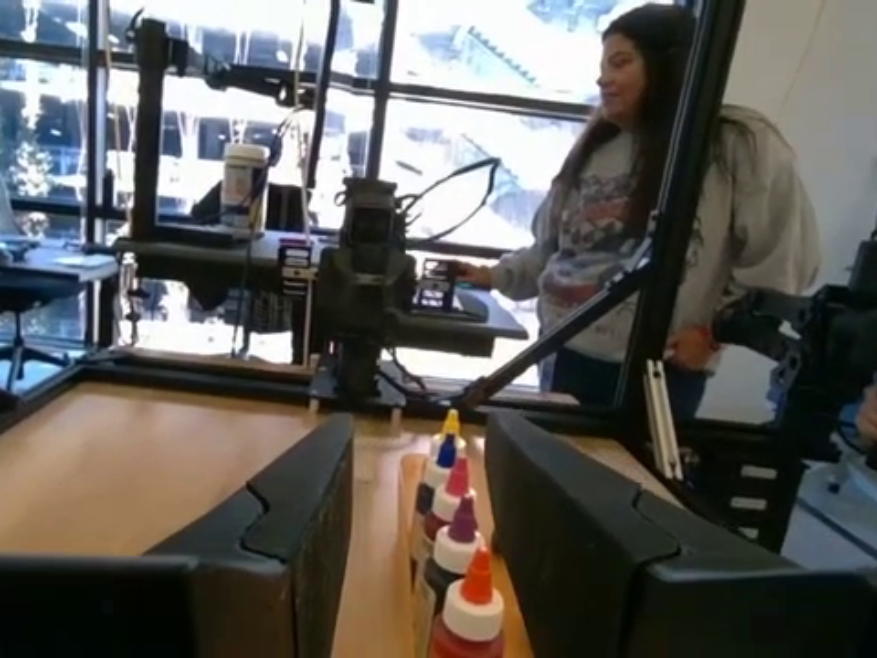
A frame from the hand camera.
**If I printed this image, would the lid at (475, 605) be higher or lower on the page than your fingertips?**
lower

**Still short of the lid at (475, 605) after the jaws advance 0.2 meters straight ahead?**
no

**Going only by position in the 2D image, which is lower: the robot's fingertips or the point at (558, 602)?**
the point at (558, 602)

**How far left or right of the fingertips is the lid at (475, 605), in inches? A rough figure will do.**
right by 2 inches

